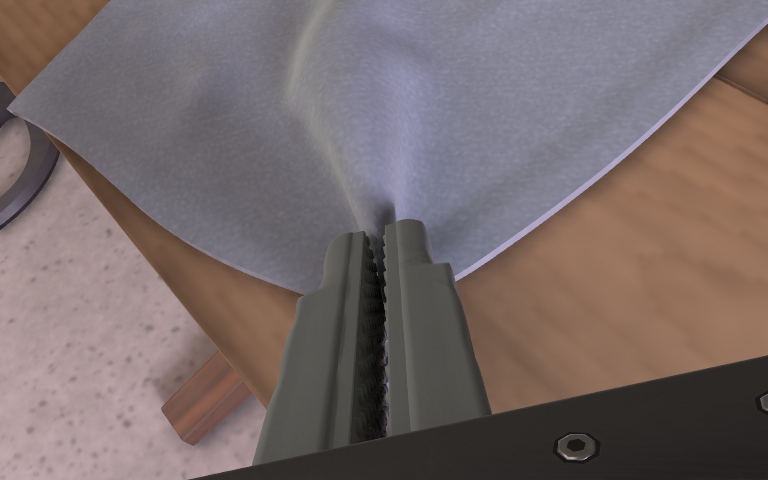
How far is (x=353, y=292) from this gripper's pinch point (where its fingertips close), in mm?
43

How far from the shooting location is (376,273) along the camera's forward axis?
0.185 m

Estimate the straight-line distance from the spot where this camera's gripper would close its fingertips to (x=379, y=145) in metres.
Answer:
0.037

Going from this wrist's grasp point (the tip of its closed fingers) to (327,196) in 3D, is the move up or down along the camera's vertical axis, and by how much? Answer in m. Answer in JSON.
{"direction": "up", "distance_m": 0.022}

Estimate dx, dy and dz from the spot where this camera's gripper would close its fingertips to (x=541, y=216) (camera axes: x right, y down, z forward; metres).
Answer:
(0.047, -0.014, 0.008)

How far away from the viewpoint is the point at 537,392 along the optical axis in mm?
173

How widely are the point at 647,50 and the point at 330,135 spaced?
113 millimetres

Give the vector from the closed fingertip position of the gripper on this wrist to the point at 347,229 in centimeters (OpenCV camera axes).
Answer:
(-1.2, -1.0, 1.9)

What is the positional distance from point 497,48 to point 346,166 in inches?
3.20

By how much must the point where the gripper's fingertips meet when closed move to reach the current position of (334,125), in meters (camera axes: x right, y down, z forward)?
(-0.016, -0.043, 0.014)

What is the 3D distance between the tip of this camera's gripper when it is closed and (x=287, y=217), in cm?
4.4

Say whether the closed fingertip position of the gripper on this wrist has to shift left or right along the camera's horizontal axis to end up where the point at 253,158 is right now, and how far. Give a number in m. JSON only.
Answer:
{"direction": "left", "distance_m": 0.047}

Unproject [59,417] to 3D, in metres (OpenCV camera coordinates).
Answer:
(-0.531, 0.290, 1.047)

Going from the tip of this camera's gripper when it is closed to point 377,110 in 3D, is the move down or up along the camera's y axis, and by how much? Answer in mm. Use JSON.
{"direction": "up", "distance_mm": 48}

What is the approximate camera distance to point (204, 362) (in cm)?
104.8

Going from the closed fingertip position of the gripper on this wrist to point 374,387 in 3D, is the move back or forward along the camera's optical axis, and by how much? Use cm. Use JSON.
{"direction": "back", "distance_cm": 5.9}

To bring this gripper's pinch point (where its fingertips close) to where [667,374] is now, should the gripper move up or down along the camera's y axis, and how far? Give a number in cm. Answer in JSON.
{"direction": "down", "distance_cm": 2.8}

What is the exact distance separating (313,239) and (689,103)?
131mm

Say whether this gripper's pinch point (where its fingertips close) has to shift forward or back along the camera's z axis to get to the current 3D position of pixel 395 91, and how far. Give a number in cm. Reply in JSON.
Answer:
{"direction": "forward", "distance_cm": 2.9}

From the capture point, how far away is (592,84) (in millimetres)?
216
